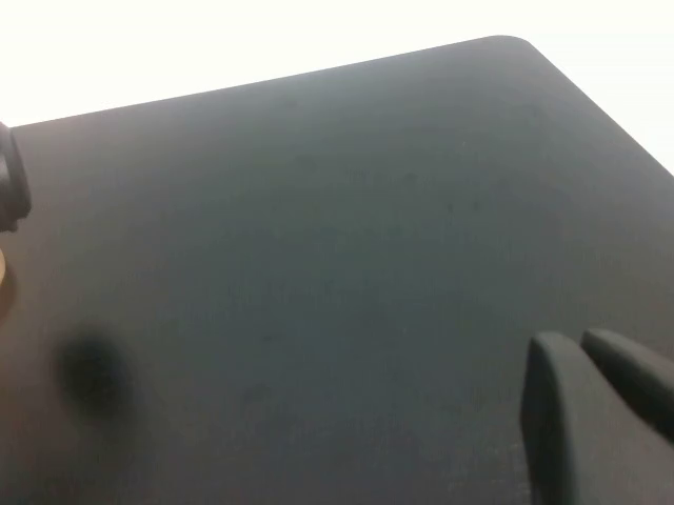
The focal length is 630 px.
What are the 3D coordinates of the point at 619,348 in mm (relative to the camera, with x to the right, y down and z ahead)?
(47, 15, 104)

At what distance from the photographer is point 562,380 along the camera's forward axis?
0.307 ft

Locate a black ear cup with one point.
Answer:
[8, 188]

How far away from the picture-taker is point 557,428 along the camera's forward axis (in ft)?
0.279

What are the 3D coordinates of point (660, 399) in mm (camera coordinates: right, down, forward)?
(45, 19, 88)

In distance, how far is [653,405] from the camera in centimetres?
8.7

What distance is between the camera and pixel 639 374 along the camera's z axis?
9.4 cm

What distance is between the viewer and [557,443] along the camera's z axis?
0.266 ft

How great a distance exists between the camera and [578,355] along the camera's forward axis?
102 millimetres

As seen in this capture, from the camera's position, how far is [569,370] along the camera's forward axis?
0.096 m

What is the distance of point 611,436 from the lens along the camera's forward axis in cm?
7.6
